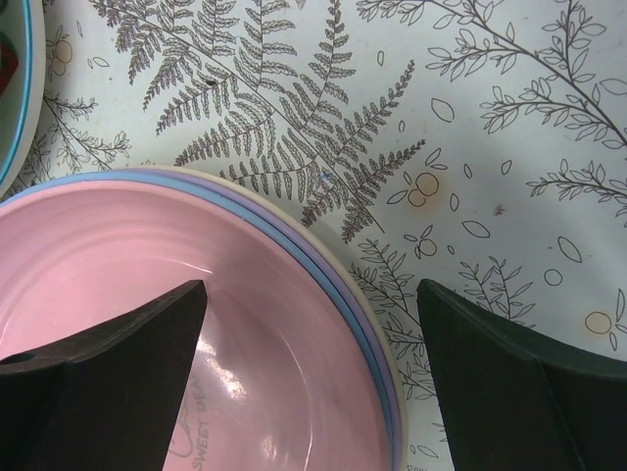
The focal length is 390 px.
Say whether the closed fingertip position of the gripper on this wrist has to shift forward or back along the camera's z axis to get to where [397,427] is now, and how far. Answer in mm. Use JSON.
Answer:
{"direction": "back", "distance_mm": 18}

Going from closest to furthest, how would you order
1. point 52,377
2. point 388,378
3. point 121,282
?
point 52,377 → point 388,378 → point 121,282

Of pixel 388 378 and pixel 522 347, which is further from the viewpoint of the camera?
pixel 388 378

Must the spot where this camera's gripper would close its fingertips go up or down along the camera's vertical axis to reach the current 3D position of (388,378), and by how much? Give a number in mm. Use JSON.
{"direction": "down", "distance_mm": 28}

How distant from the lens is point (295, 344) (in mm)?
137

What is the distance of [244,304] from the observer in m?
0.140

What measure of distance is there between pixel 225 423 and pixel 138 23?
0.570 ft

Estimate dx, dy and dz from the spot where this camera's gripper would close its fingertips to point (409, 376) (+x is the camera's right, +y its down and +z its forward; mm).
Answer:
(41, 38, 12)

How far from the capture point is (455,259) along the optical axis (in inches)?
5.79

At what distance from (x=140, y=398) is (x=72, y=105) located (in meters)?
0.156

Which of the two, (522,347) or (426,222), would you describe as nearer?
(522,347)

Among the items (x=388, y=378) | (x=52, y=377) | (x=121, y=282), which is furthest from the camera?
(x=121, y=282)

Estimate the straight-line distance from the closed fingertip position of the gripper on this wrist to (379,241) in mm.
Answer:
34

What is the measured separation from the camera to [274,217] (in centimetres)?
13.0

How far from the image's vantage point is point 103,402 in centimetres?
7.8

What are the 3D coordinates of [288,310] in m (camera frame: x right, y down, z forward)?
(-0.009, 0.024, 0.133)

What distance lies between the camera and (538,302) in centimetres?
14.1

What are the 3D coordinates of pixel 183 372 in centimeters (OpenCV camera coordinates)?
(-4.2, 4.3, 12.5)

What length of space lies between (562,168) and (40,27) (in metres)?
0.214

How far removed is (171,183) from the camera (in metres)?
0.127

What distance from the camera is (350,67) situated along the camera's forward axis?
0.144 meters

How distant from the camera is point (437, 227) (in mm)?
147

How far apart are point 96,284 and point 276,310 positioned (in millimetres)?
80

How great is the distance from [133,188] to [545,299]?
15.1cm

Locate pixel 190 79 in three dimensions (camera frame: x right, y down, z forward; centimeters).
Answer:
(-5.3, -6.8, 16.4)

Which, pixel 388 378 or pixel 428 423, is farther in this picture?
pixel 428 423

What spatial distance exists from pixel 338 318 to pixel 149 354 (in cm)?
5.6
